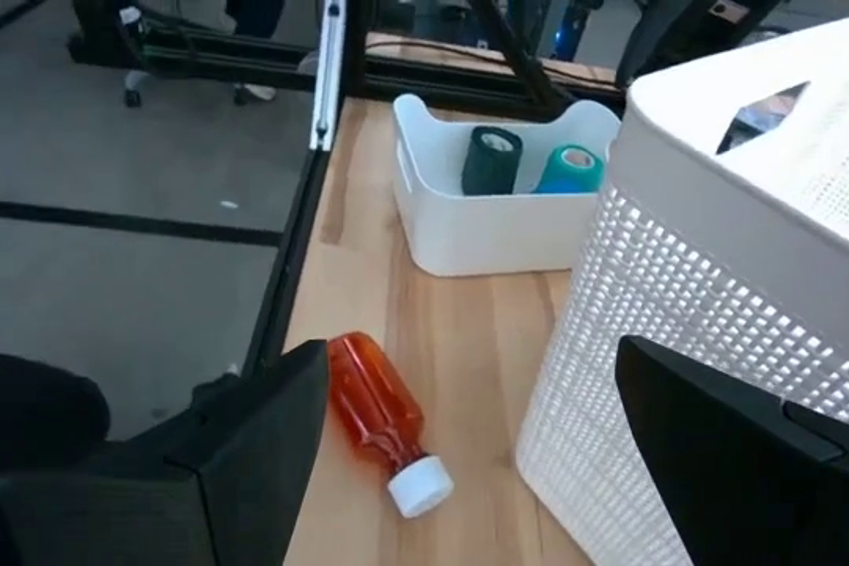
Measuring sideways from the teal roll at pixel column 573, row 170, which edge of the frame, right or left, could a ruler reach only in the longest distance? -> left
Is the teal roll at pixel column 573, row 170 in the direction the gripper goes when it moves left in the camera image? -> no
